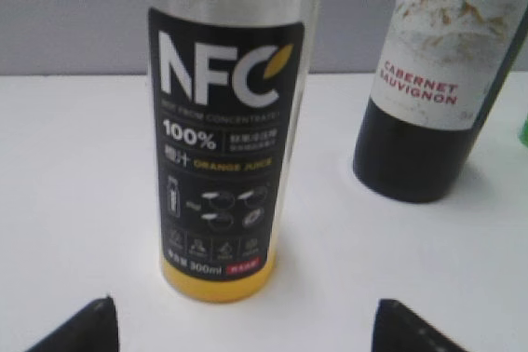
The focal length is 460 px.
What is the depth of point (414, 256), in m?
0.224
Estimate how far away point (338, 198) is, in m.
0.257
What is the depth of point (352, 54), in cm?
39.2
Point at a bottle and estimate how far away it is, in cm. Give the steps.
Pixel: (449, 53)
Edges: (375, 73), (490, 108)
Size in the image = sqrt((490 - 375)**2 + (108 - 73)**2) = 120 px
Physical size ~ 5.6 cm
Depth = focal length * physical size / size in the image = 460 * 5.6 / 120 = 21.5 cm
